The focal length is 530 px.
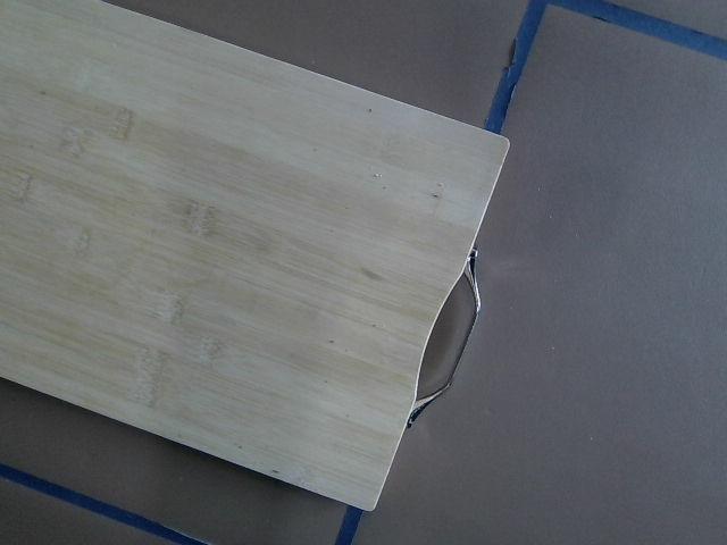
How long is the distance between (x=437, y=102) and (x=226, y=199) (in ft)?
0.451

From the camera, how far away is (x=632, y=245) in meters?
0.312

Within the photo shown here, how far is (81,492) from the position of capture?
349mm

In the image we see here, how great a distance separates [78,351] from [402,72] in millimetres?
261

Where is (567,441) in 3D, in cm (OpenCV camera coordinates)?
(12.6, 10.6, 32.6)

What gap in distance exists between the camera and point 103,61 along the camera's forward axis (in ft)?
1.021

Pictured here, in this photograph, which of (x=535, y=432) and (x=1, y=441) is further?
(x=1, y=441)

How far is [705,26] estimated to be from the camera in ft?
0.977

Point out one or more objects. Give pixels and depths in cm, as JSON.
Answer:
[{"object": "metal handle", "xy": [477, 300], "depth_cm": 31.9}]

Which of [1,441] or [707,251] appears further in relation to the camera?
[1,441]

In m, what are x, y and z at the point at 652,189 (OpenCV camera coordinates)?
(0.169, -0.048, 0.308)

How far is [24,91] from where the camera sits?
1.032 ft

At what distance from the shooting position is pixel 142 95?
0.311 metres

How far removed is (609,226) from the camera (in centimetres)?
31.2

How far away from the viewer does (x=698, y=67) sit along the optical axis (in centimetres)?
30.0

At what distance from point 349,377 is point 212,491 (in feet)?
0.401

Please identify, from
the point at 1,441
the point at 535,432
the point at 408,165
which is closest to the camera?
the point at 408,165

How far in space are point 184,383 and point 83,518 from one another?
0.419 ft
